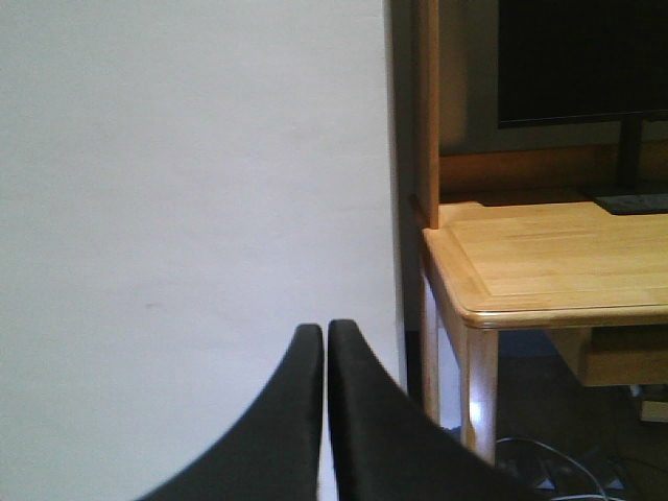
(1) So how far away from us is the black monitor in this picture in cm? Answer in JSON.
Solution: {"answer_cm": 85.4}
